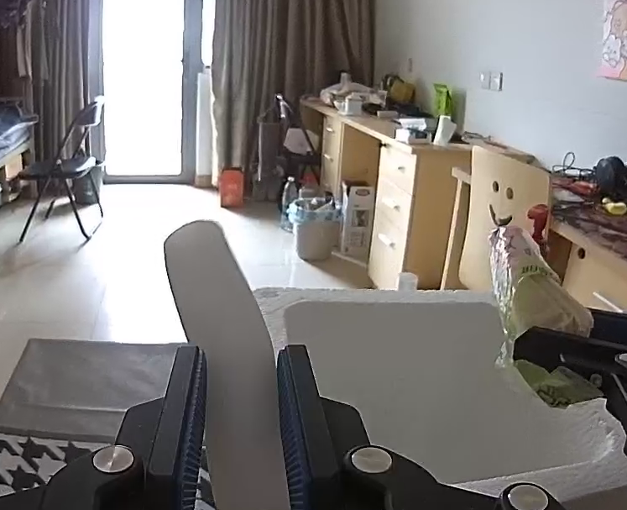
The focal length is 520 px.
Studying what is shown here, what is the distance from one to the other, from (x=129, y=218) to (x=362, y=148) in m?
1.464

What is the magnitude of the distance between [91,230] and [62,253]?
35.8 centimetres

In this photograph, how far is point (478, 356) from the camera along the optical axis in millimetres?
312

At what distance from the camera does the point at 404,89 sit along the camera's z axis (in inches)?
116.47

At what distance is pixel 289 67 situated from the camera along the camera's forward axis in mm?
3552

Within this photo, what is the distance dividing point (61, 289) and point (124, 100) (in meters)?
1.911

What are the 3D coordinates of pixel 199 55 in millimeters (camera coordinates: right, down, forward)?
(-809, -1453, 3511)

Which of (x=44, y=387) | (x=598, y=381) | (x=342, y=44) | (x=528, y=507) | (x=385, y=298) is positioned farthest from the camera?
(x=342, y=44)

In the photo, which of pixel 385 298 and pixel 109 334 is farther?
pixel 109 334

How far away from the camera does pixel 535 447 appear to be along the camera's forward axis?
0.262 m

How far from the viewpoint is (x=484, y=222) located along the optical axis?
4.518ft

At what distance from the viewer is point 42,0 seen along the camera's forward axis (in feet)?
9.209

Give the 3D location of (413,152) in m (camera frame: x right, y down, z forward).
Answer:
(0.370, -0.367, 1.841)

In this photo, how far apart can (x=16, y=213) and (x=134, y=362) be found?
9.568 feet

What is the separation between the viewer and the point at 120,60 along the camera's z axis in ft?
11.050

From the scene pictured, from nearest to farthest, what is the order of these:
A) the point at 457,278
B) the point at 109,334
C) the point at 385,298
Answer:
the point at 385,298 → the point at 457,278 → the point at 109,334

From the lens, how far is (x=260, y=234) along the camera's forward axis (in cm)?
298.0

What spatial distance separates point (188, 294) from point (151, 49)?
3.765 metres

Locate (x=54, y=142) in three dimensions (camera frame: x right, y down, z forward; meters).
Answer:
(-1.778, -0.775, 3.200)

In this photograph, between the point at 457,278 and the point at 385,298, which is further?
the point at 457,278

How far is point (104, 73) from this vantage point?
3.365 metres

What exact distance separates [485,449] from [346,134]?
2472 millimetres

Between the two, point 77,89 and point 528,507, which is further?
point 77,89
